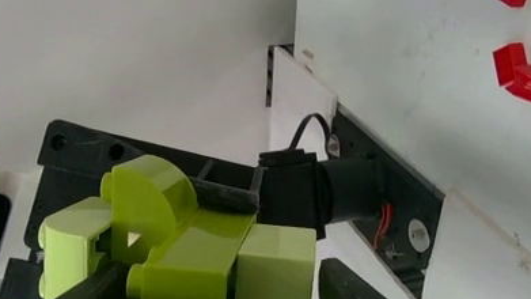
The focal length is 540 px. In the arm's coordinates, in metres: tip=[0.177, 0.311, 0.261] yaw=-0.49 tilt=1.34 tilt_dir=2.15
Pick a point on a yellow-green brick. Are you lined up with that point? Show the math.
Yellow-green brick: pixel (277, 254)
Where the gripper would land if it went straight down: right of the image
Offset right in the image ≈ 0.017 m (as if seen from straight overhead; perspective puts the point's pixel left of the landing spot)
Offset up in the image ≈ 0.011 m
Image right, in the arm's axes = (cos(yaw), sin(yaw)) = (cos(-0.49), sin(-0.49)) = (0.882, -0.471)
Image up, in the arm's axes = (-sin(yaw), cos(yaw)) = (0.471, 0.882)
Move = offset right × image right + offset up × image up = 0.017 × (0.882, -0.471) + 0.011 × (0.471, 0.882) = (0.020, 0.002) m
Goal = tip + move = (0.177, 0.311) + (0.020, 0.002) = (0.197, 0.313) m
Length of the move = √(0.020² + 0.002²) = 0.02010 m
Lined up (within 0.02 m)? 0.02010 ≥ 0.02, so no
